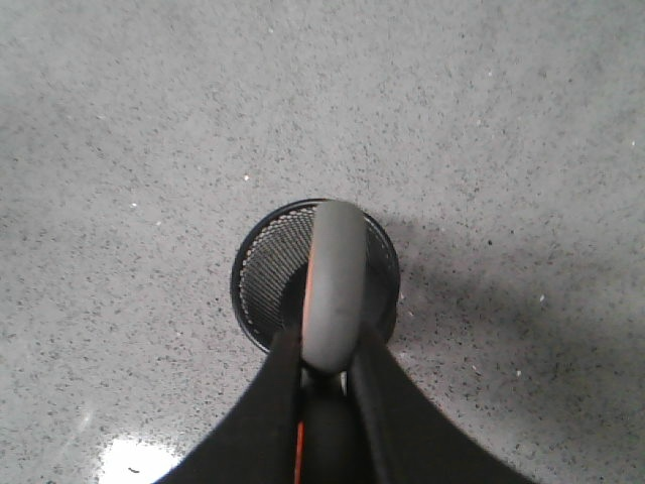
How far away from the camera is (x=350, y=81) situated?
1.338 ft

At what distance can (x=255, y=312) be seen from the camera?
0.899ft

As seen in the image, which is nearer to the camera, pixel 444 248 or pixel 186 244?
pixel 444 248

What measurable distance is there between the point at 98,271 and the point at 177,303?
72 mm

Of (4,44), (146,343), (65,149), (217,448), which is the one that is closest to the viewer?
(217,448)

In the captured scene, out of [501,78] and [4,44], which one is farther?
[4,44]

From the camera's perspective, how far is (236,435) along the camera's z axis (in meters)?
0.073

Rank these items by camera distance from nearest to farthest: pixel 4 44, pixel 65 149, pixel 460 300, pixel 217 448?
pixel 217 448
pixel 460 300
pixel 65 149
pixel 4 44

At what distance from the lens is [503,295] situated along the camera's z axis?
0.331 m

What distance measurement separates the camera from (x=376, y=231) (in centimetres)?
26.3

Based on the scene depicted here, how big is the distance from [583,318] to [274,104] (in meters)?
0.278

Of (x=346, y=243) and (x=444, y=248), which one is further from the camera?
(x=444, y=248)

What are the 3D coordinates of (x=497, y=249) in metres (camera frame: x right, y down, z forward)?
(0.118, 0.012, 0.342)

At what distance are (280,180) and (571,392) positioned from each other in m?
0.245

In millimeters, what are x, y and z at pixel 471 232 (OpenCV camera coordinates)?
(102, 1, 349)

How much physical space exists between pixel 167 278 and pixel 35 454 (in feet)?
0.475

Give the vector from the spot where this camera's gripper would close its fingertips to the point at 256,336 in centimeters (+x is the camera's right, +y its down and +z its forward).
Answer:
(-3.6, 2.1, 13.4)

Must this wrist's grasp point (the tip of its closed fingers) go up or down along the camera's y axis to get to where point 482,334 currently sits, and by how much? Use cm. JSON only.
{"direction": "down", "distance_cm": 3.5}

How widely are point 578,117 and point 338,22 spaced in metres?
0.211

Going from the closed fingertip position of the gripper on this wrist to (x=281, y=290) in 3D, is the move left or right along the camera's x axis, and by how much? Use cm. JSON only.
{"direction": "left", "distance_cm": 3.2}

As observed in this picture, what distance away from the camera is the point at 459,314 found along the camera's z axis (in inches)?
13.03

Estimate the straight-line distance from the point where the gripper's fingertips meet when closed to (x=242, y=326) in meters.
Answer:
0.140

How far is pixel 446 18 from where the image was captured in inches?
16.37

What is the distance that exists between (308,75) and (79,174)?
0.209 m

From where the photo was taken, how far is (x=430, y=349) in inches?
12.83

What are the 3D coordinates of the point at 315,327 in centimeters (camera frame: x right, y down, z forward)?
(-0.2, 1.8, 9.3)

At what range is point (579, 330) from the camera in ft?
1.039
